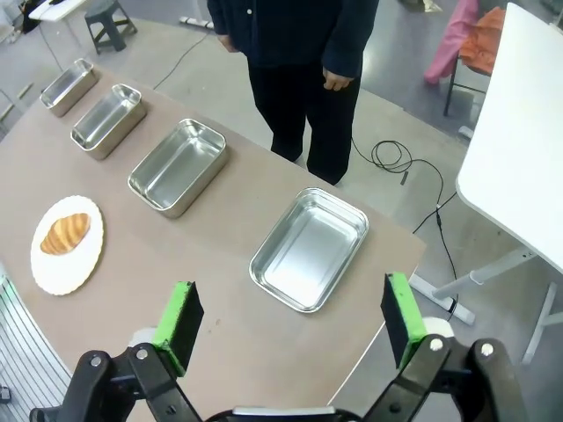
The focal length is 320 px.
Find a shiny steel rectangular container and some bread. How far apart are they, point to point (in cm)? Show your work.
Shiny steel rectangular container: at (302, 259), depth ≈ 52.7 cm
Bread: at (67, 232), depth ≈ 54.6 cm
Gap across the image ≈ 47.4 cm
Depth gap = 54.6 − 52.7 = 1.9 cm
Total distance = √(gap across the image² + depth gap²) = √(47.4² + 1.9²) = 47.4 cm
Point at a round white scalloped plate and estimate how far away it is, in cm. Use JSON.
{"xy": [59, 274], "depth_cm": 53.8}
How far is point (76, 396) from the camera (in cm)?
6.8
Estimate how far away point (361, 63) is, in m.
0.78
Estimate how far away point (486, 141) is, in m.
0.61
